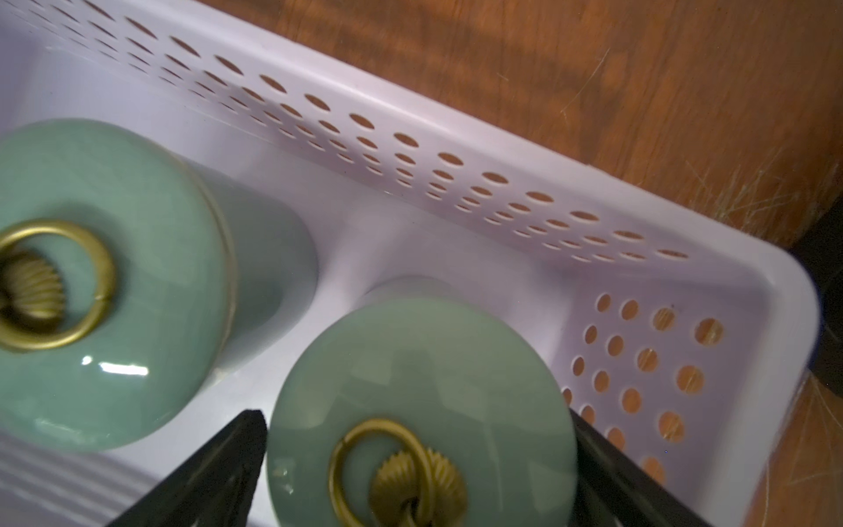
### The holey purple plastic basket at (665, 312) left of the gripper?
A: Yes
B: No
B

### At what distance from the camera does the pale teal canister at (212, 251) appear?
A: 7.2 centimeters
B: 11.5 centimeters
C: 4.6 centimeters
A

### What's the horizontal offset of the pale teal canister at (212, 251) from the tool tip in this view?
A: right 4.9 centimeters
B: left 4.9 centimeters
B

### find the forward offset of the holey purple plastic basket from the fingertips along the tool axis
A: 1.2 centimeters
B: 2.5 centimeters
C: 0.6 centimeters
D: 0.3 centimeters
B

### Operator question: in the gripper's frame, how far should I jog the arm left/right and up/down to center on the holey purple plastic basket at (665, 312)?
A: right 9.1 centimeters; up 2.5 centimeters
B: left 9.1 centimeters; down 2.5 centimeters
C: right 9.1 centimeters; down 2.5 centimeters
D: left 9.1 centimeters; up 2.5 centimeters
A

